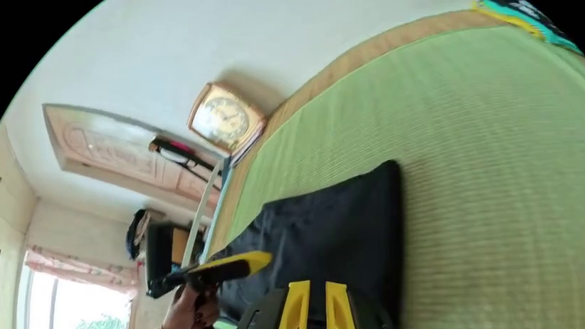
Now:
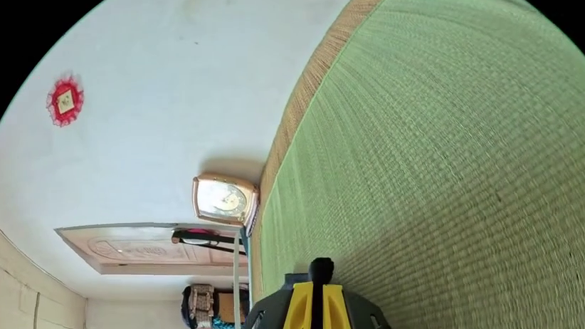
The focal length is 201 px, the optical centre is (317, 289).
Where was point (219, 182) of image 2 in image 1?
[232, 97]
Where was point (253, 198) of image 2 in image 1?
[256, 127]
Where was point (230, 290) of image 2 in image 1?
[186, 228]
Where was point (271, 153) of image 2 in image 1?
[301, 90]
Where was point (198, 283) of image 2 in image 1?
[154, 208]
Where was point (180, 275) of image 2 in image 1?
[139, 193]
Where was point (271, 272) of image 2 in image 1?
[258, 197]
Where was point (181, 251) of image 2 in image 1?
[151, 164]
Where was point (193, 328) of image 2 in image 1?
[133, 257]
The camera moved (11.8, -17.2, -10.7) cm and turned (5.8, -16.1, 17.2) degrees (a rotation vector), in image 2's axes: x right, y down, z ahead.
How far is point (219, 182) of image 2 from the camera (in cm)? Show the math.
In image 1: (232, 97)
Lens distortion: too large to triangulate
Depth by eye ≈ 124.6 cm
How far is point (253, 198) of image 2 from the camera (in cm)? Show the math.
In image 1: (256, 127)
Lens distortion: too large to triangulate
Depth by eye ≈ 141.1 cm
